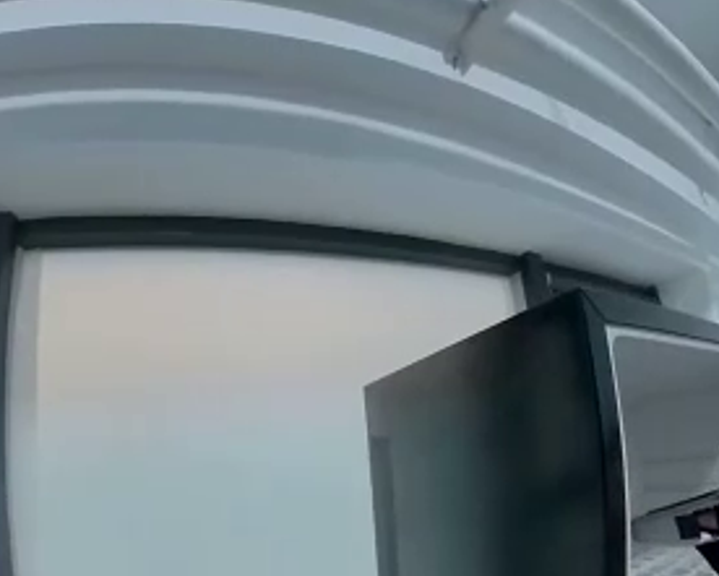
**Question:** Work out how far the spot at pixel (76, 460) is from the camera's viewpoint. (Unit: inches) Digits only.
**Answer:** 28.2

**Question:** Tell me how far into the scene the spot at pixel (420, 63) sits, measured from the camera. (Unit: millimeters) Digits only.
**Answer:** 984

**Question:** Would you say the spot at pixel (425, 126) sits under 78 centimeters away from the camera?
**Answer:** No

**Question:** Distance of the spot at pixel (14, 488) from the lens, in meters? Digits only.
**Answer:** 0.633

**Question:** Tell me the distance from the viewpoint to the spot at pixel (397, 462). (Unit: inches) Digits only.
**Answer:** 16.4

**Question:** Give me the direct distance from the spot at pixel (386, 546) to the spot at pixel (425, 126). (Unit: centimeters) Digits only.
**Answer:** 104.8

